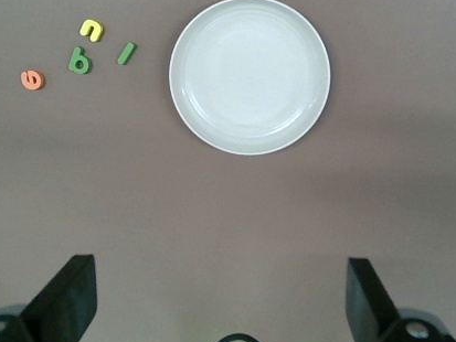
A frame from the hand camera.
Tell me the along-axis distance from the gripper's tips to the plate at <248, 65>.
39.3 cm.

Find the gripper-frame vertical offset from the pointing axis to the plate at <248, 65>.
Up: 7.4 cm.

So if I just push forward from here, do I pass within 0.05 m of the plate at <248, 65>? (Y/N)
N.

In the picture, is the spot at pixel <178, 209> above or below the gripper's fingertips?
Above.

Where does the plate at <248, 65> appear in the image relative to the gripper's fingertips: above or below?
Above.

